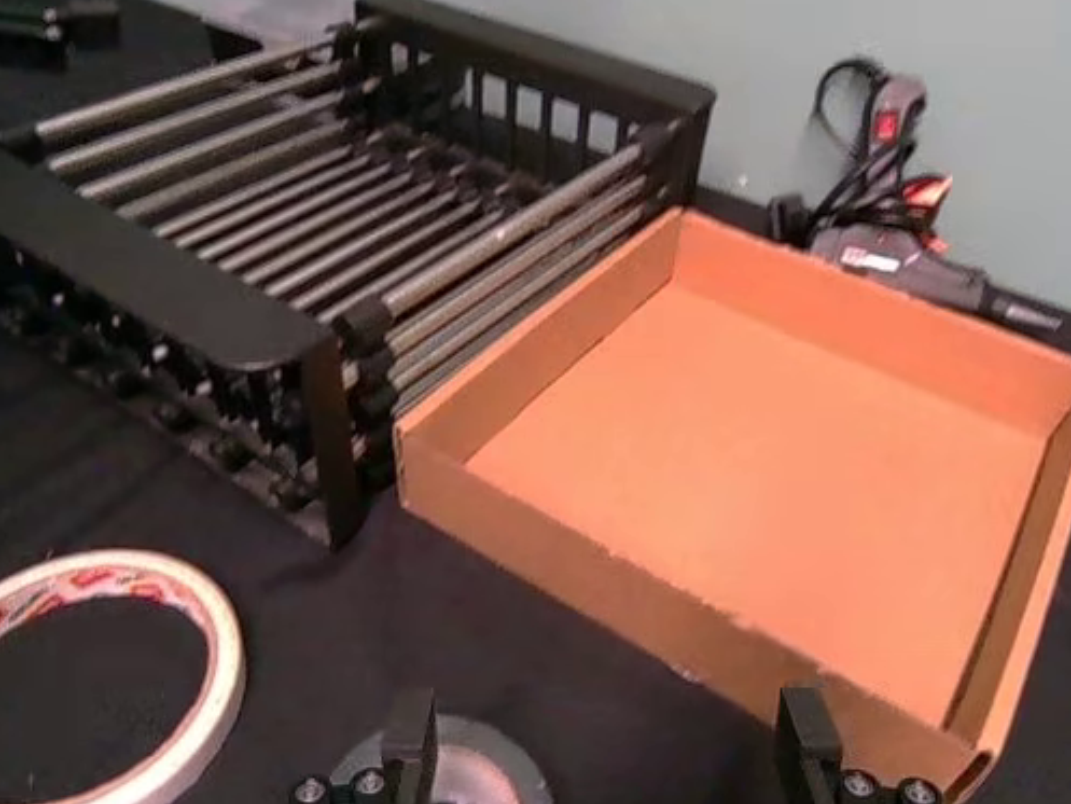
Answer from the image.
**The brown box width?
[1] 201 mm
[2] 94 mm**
1

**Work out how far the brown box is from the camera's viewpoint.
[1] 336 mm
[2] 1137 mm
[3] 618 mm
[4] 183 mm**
1

